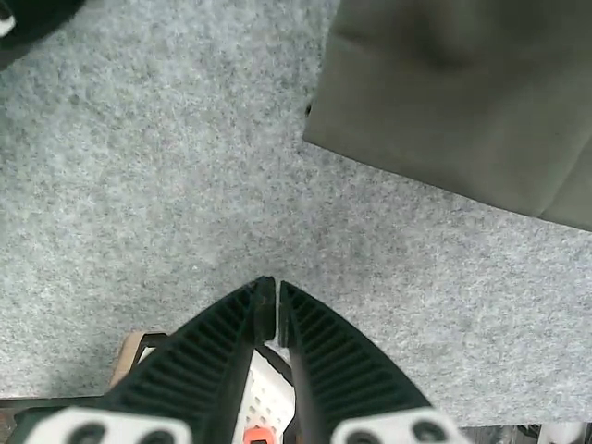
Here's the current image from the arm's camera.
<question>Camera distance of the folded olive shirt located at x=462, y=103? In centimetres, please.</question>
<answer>15.9 centimetres.</answer>
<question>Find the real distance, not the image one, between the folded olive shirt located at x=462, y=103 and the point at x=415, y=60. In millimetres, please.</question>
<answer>24 millimetres.</answer>
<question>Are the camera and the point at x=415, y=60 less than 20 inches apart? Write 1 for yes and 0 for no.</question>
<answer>1</answer>
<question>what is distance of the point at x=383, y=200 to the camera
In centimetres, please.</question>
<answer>21.2 centimetres.</answer>
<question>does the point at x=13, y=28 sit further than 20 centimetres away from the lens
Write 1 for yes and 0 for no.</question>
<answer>0</answer>
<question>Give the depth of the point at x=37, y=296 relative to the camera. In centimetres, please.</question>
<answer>24.7 centimetres.</answer>
